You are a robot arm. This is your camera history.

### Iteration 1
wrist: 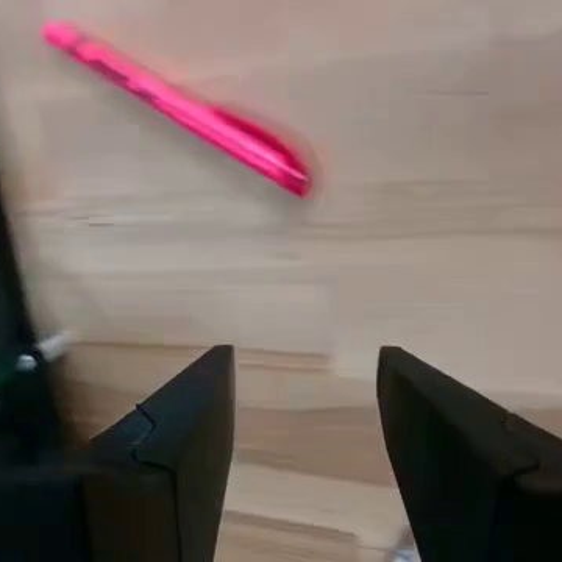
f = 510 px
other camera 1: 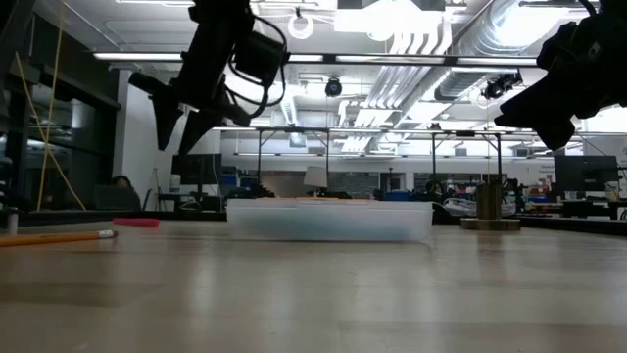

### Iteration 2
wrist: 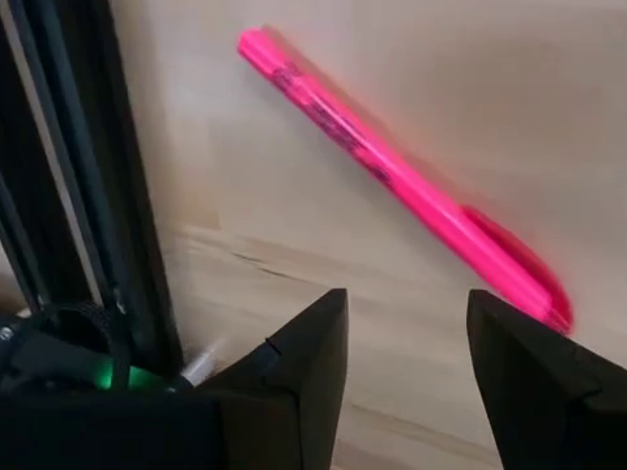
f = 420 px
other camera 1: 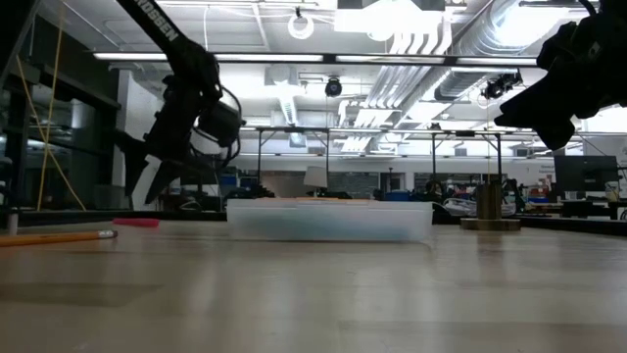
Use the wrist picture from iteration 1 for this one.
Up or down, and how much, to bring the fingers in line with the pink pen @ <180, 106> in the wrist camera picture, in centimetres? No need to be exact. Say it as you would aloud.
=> five centimetres up
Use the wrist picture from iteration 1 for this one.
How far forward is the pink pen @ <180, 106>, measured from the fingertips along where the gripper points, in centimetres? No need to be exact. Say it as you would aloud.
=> twelve centimetres
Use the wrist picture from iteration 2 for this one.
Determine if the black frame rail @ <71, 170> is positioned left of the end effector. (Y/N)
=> Y
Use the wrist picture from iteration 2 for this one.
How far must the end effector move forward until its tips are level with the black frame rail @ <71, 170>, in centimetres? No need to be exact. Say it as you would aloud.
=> six centimetres
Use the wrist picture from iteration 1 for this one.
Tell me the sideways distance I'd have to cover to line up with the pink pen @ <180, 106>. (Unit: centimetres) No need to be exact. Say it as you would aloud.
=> five centimetres left
